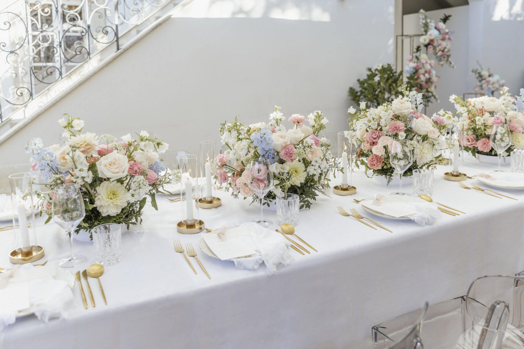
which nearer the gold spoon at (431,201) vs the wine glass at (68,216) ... wine glass
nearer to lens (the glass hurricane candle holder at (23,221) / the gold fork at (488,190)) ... glass hurricane candle holder
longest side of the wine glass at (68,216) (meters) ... 0.22
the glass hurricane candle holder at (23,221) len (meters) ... 0.25
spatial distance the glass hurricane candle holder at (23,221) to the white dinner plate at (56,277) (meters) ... 0.25
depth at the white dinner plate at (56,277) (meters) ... 1.49
